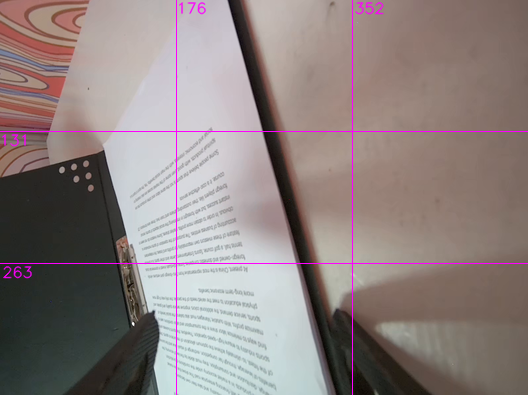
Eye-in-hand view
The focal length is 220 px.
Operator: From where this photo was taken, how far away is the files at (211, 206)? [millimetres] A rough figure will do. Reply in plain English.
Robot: The z-distance from the camera to the files at (211, 206) is 143mm.
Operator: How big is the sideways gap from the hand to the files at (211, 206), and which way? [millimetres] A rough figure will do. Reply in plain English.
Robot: The lateral shift required before the jaws line up with the files at (211, 206) is 18mm left.
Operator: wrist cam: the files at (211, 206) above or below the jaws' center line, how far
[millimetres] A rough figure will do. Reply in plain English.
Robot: The up/down offset of the files at (211, 206) from the tool axis, in the gripper's own frame, is 19mm up.
